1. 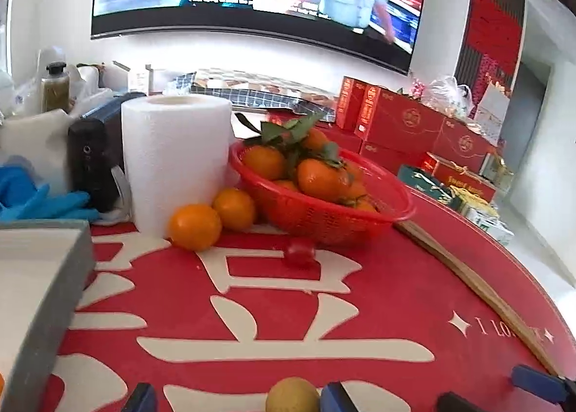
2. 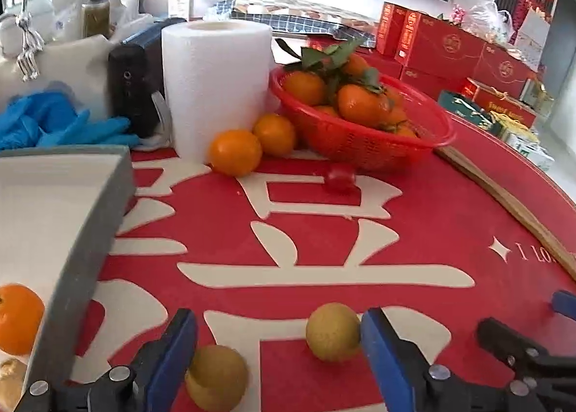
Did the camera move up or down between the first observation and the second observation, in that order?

down

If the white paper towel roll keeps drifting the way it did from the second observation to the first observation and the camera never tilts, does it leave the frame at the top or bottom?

bottom

